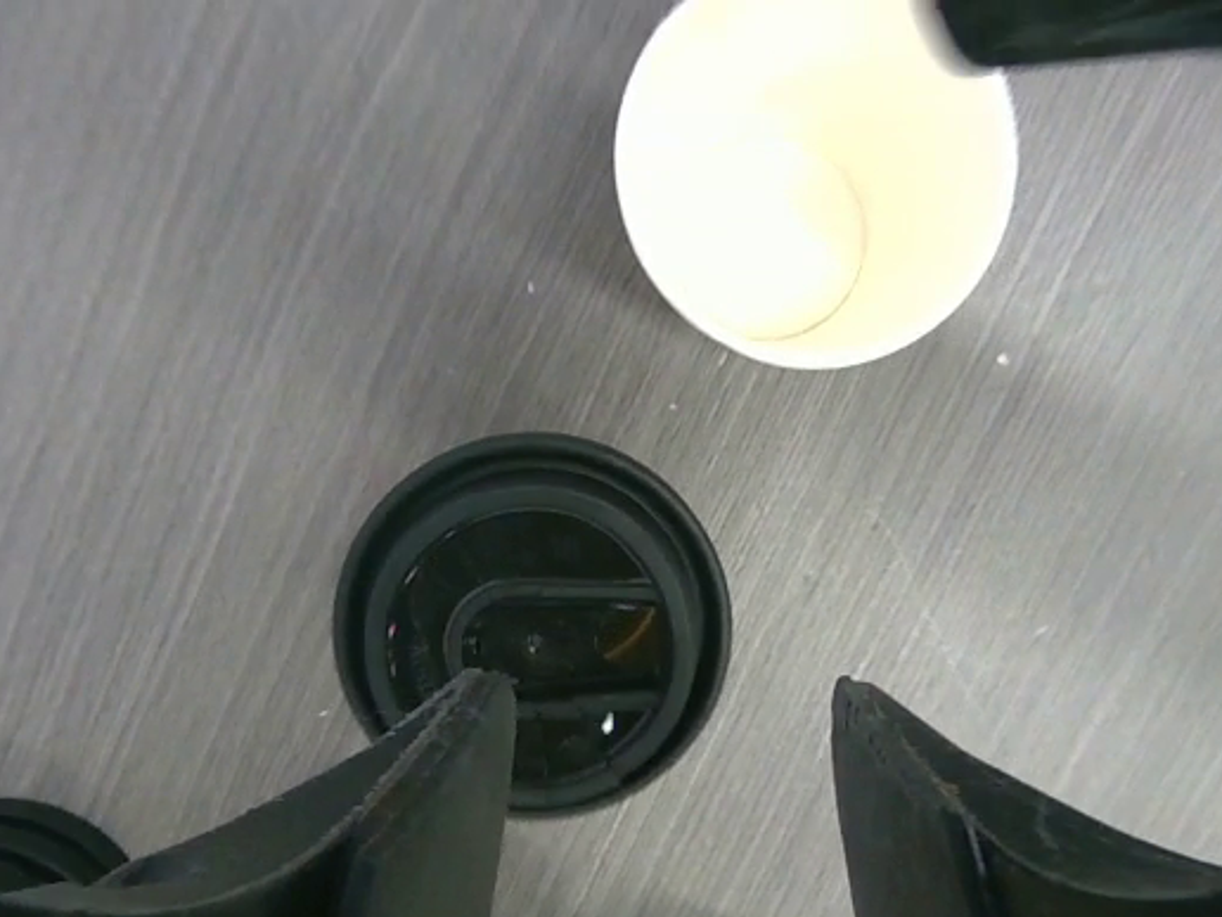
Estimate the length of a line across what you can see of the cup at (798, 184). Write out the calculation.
Actual span ≈ 8.7 cm
Edge pixels: (616, 184), (1012, 184)
Apparent span = 1012 - 616 = 396 px
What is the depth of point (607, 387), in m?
0.30
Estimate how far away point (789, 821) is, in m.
0.32
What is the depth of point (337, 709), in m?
0.31
